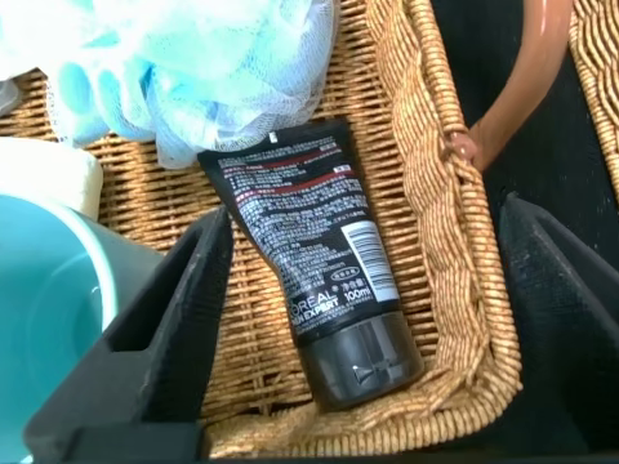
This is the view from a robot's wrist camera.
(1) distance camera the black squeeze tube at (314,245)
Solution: 178 mm
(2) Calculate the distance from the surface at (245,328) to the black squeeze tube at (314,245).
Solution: 60 mm
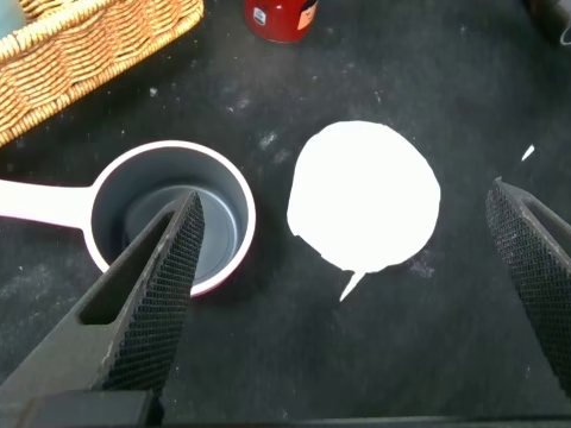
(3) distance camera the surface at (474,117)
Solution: 331 mm
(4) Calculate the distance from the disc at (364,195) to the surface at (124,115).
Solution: 177 mm
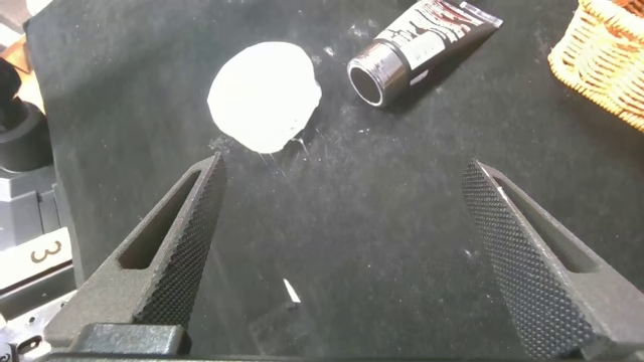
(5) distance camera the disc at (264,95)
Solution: 300 mm
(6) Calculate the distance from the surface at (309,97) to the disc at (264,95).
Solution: 42 mm
